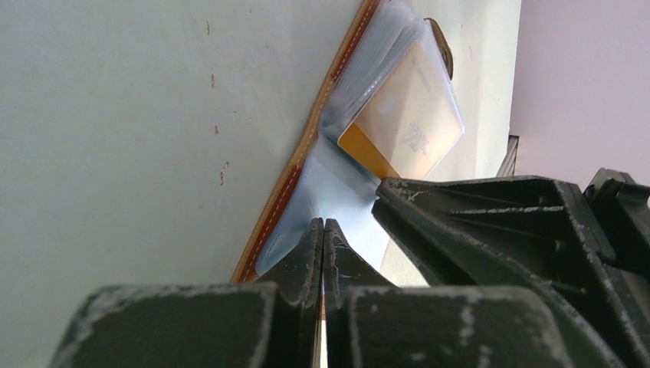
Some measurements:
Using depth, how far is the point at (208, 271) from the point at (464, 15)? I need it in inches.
10.6 in.
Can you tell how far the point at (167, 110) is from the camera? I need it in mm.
92 mm.
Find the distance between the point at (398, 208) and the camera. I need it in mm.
158 mm.
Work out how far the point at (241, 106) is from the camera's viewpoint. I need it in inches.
4.4 in.
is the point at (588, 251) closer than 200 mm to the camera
Yes.
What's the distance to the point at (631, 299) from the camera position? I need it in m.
0.098 m.
